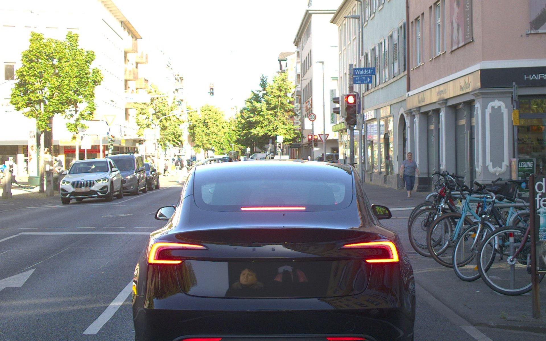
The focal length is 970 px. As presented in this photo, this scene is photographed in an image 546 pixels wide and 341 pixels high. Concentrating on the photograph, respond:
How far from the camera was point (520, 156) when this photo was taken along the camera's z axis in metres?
27.0

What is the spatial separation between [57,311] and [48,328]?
0.94m

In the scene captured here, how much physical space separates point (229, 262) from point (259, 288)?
237 mm

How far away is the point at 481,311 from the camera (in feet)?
30.7

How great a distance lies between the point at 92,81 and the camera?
51971mm

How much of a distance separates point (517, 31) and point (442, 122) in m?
8.25

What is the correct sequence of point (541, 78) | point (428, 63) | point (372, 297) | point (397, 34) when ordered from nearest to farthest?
point (372, 297) → point (541, 78) → point (428, 63) → point (397, 34)

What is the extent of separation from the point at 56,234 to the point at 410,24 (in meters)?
25.6

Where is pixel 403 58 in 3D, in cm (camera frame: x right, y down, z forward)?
(578, -471, 4253)

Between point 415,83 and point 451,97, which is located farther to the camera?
point 415,83

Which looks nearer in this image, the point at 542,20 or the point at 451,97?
the point at 542,20

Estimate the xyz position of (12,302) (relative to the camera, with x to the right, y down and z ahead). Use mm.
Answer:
(-2663, 1386, 10022)

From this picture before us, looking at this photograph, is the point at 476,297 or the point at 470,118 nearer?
the point at 476,297

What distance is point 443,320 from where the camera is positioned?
352 inches

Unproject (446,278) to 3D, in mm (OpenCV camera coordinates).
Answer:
(2072, 1319, 11550)

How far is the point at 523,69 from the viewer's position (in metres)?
26.8

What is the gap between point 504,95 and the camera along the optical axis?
2707cm

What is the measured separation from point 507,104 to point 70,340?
20948mm

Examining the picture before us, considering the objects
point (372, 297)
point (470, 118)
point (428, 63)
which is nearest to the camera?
point (372, 297)

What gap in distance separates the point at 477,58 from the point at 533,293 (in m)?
20.0

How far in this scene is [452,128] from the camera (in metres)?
32.4

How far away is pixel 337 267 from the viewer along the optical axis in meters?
5.70

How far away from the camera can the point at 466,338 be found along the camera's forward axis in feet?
26.4
